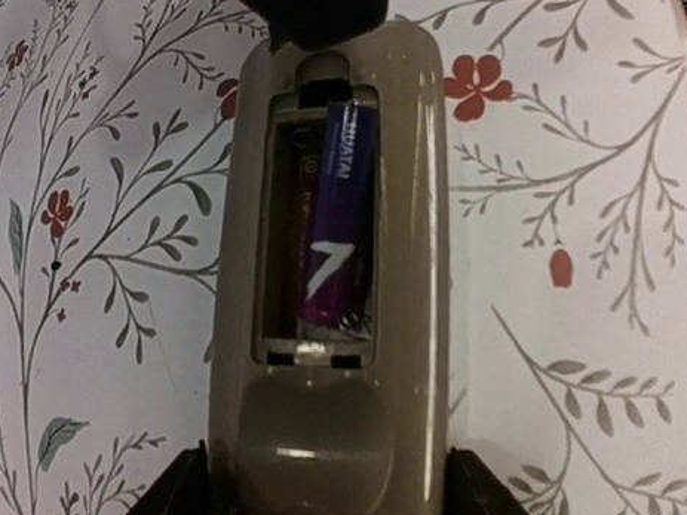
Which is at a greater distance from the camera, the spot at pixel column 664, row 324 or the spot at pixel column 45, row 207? The spot at pixel column 45, row 207
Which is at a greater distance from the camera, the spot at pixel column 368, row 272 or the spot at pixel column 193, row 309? The spot at pixel column 193, row 309
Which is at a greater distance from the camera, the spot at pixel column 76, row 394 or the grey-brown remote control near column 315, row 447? The spot at pixel column 76, row 394
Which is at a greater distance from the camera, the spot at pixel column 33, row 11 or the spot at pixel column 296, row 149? The spot at pixel column 33, row 11
